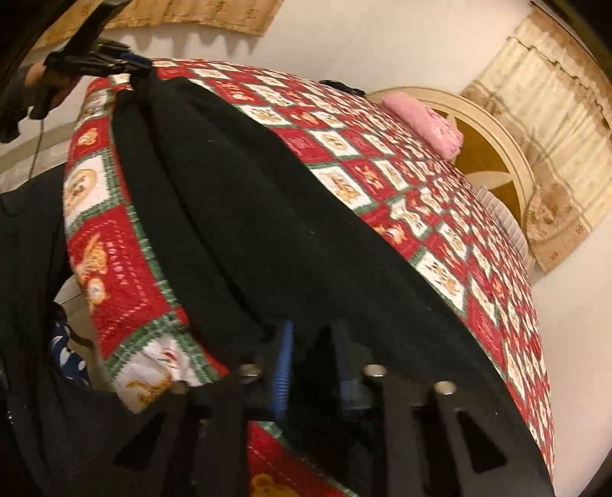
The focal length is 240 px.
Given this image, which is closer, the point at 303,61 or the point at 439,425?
the point at 439,425

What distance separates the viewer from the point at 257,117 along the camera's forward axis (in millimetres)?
297

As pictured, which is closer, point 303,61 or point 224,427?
point 224,427

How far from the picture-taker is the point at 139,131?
6.31 inches

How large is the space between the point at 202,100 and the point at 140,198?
16.8cm

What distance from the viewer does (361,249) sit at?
174 millimetres

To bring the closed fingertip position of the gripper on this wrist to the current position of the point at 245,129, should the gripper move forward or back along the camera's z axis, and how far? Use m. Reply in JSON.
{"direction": "forward", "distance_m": 0.070}

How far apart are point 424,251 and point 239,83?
489mm

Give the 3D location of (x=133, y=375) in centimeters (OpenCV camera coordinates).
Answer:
(-9.1, 5.8, 8.6)

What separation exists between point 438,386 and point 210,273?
0.423 ft

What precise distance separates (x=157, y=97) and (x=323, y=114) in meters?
0.368

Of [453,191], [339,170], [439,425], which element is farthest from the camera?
[453,191]

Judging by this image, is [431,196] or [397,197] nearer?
[397,197]

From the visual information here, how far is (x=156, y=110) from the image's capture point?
0.540 ft

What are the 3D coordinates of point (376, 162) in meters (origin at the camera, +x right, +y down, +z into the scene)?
(0.126, -0.188, 0.398)

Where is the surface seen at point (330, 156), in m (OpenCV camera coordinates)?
(0.032, -0.158, 0.321)

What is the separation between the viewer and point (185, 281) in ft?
0.405

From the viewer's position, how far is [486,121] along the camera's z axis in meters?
1.065

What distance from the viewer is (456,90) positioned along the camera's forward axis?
112.2 centimetres

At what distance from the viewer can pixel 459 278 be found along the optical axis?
27.2cm

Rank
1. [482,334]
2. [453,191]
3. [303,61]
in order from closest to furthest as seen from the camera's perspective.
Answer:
1. [482,334]
2. [453,191]
3. [303,61]

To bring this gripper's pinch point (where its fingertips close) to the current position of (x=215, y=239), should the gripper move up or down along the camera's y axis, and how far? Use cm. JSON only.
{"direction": "up", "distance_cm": 5.1}

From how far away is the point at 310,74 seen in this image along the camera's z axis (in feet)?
5.002

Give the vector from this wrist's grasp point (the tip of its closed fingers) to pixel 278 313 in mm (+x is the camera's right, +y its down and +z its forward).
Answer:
(-17, -9, -4)

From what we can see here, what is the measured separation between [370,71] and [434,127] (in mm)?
893

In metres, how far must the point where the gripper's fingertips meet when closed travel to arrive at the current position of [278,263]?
0.042

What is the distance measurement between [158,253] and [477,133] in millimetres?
1879
